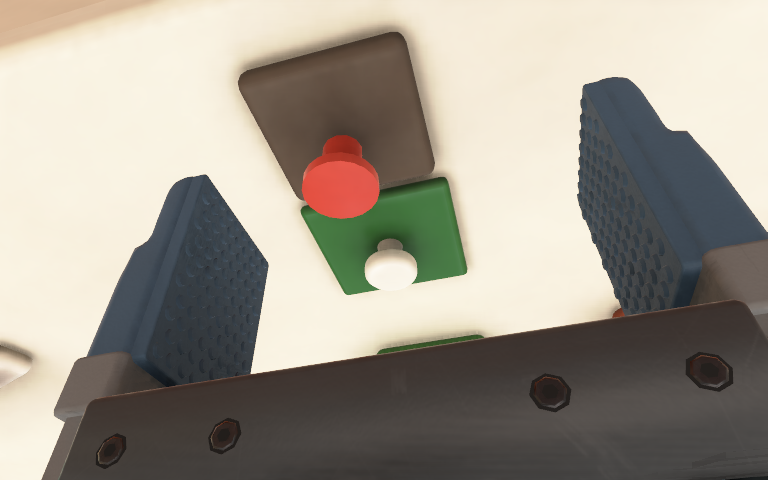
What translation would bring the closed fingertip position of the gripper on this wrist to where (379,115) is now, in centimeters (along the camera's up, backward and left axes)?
(5.0, -12.1, 0.6)

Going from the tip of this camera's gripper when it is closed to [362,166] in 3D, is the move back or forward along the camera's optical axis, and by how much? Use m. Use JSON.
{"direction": "forward", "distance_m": 0.090}

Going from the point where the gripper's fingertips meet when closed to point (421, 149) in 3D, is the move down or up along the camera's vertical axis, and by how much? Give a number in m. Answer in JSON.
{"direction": "up", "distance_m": 0.035}

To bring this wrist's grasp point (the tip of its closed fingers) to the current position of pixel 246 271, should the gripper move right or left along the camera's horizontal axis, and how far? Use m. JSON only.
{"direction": "left", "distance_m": 0.042}

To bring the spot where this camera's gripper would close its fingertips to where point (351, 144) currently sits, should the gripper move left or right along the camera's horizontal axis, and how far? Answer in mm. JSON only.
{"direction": "left", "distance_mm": 20}

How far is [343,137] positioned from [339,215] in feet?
0.125

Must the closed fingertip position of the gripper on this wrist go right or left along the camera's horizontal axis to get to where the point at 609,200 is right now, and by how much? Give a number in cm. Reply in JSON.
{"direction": "right", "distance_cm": 4.3}

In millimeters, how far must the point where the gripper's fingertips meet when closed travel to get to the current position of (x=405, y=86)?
126

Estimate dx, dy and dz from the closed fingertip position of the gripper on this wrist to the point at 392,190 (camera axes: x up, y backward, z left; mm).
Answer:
(16, -171, -1)

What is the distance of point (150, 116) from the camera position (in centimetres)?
26.5

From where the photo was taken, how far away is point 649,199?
0.275ft

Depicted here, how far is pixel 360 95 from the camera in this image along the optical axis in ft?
0.798

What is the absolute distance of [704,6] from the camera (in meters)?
0.229

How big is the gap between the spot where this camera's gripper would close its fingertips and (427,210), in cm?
18.2

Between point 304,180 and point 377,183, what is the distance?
33 millimetres

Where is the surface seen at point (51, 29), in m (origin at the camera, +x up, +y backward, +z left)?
(0.102, -0.240, 0.161)

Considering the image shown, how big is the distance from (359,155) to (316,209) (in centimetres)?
3.4

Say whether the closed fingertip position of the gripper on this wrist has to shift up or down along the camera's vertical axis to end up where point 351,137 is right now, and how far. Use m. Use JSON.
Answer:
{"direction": "up", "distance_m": 0.037}

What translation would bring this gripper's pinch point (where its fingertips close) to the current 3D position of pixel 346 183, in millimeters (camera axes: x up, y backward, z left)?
(12, -94, 21)

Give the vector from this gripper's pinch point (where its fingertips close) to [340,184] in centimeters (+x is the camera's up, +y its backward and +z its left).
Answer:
(1.2, -9.4, 2.4)
